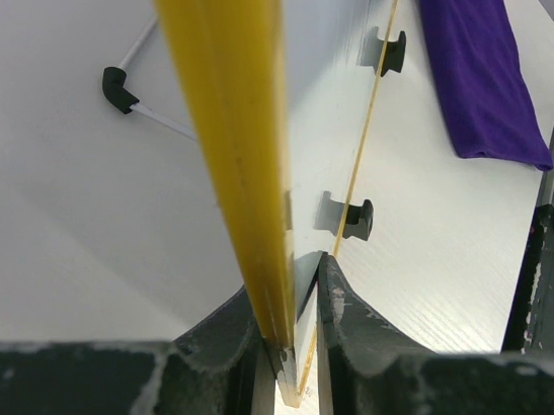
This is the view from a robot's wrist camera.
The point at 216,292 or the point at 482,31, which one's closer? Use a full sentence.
For the point at 482,31 versus the point at 216,292, closer to the camera is the point at 216,292.
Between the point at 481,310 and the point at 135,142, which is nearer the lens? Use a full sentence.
In this photo, of the point at 135,142 and the point at 481,310, the one closer to the camera is the point at 135,142.
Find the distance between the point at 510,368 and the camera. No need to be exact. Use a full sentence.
The camera is separated from the point at 510,368 by 0.03 m.
